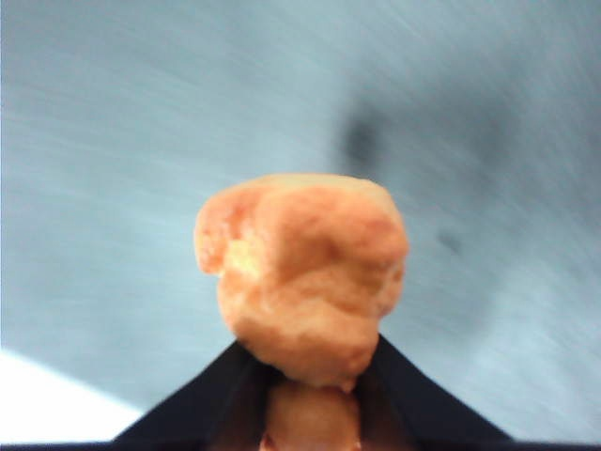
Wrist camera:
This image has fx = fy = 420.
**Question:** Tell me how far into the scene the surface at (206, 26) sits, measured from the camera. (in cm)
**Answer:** around 18 centimeters

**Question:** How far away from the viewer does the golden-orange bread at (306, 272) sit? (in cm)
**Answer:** around 8 centimeters

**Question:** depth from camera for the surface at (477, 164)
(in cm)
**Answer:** around 15 centimeters

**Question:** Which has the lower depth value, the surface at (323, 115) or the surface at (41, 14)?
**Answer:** the surface at (323, 115)

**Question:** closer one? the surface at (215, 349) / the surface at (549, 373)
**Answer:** the surface at (549, 373)

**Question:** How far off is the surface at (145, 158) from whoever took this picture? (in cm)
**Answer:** around 20 centimeters

